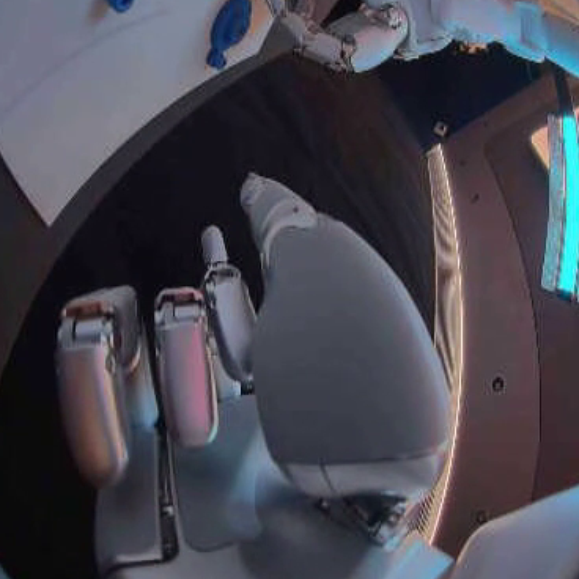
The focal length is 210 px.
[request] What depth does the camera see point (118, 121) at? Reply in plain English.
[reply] 5.0 inches from the camera.
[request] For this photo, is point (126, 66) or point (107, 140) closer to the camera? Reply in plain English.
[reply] That would be point (126, 66).
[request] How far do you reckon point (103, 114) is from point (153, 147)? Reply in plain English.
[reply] Estimated: 5.0 inches.
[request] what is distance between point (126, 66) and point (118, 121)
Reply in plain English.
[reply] Best guess: 1.8 inches.
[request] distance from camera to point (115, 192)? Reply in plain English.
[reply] The camera is 7.4 inches from point (115, 192).
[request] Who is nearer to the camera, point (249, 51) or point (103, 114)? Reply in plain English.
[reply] Point (103, 114) is nearer the lens.
